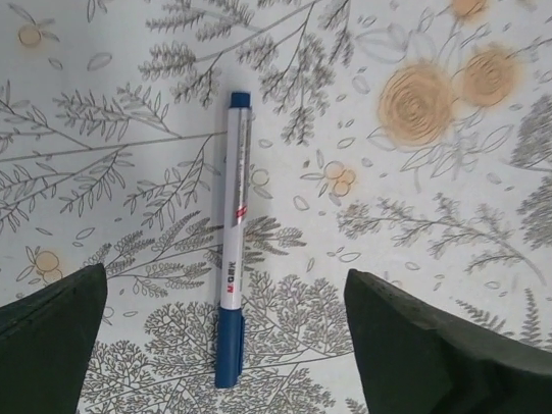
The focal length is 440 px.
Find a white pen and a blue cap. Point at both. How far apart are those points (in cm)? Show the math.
White pen: pixel (231, 319), depth ~ 21.2 cm
Blue cap: pixel (240, 99), depth ~ 19.5 cm
Gap in the image plane ~ 10.1 cm
Depth gap = 21.2 - 19.5 = 1.7 cm
Total distance = sqrt(gap in the image plane**2 + depth gap**2) = sqrt(10.1**2 + 1.7**2) = 10.2 cm
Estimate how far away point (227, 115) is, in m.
0.201
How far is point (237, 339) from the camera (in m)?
0.215
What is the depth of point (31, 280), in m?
0.202
